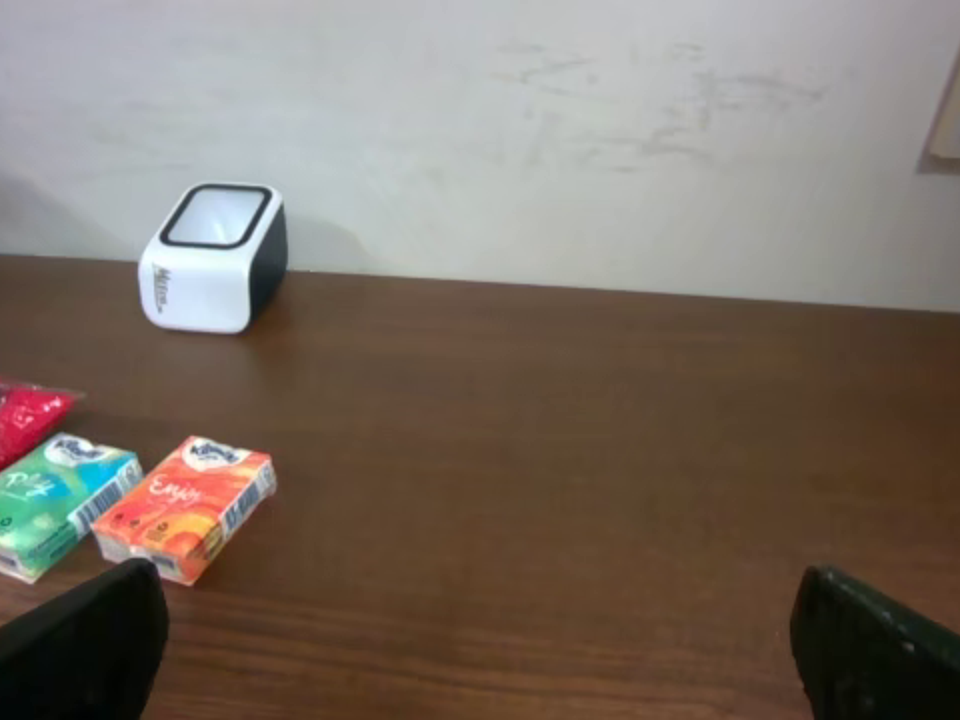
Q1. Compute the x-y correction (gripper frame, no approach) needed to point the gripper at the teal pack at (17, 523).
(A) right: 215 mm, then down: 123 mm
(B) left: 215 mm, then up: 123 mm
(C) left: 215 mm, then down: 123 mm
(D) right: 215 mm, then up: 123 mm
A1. (C) left: 215 mm, then down: 123 mm

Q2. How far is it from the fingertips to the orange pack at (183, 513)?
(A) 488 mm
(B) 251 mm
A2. (B) 251 mm

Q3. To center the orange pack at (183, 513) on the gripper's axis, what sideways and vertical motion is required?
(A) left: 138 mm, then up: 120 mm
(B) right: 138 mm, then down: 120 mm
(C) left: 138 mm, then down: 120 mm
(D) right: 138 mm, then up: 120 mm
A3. (C) left: 138 mm, then down: 120 mm

